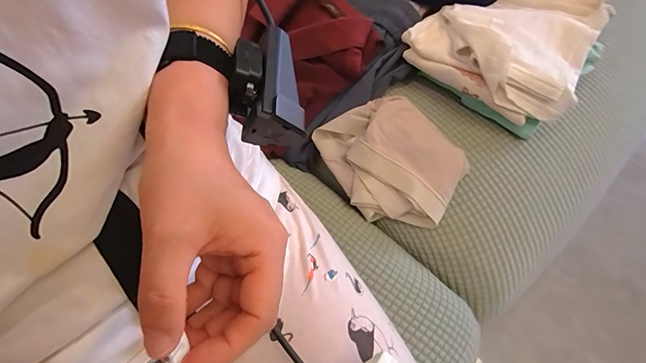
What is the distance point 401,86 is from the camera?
0.459m

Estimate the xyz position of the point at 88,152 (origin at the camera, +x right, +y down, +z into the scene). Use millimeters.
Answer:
(-126, -16, 187)

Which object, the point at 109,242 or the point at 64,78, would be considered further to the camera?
the point at 109,242

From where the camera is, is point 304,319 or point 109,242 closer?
point 109,242

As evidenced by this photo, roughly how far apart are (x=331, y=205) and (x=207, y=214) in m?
0.276

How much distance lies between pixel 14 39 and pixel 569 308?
100.8 cm

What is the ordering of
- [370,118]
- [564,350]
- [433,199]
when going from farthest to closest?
1. [564,350]
2. [370,118]
3. [433,199]

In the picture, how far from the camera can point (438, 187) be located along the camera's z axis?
390 mm

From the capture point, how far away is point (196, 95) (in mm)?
189

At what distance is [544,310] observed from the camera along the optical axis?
2.601ft

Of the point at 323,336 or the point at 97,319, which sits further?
the point at 323,336

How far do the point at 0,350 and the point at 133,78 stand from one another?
0.168m

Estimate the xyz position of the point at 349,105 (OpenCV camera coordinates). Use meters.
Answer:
(0.033, -0.092, 0.423)

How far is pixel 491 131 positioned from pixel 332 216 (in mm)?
219

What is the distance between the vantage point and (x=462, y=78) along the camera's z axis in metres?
0.400

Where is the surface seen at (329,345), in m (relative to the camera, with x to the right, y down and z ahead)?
(0.005, 0.122, 0.259)

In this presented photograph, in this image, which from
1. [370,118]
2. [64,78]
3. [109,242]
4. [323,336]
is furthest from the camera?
[370,118]

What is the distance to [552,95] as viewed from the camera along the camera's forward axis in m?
0.370

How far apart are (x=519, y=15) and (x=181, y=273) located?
18.24 inches

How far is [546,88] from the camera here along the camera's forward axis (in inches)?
14.57

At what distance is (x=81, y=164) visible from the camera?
0.187m

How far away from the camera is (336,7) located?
476 mm

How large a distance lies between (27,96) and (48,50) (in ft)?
0.077
